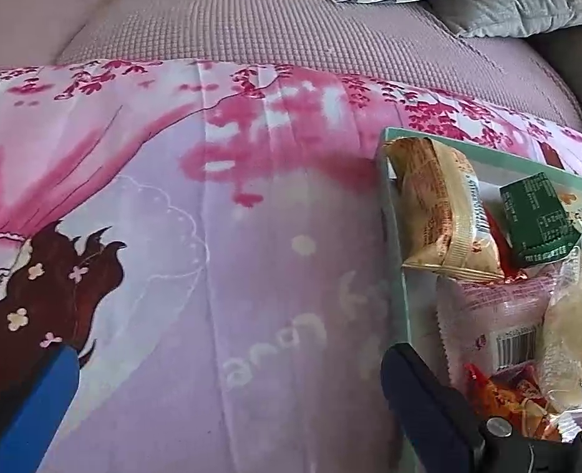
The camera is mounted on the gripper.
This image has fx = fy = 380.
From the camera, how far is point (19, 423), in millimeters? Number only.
62
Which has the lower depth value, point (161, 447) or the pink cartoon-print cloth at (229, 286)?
point (161, 447)
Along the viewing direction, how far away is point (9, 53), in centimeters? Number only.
35.3
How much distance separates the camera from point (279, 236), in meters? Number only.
0.218
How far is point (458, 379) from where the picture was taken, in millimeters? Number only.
160
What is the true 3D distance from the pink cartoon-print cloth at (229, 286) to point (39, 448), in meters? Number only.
0.132
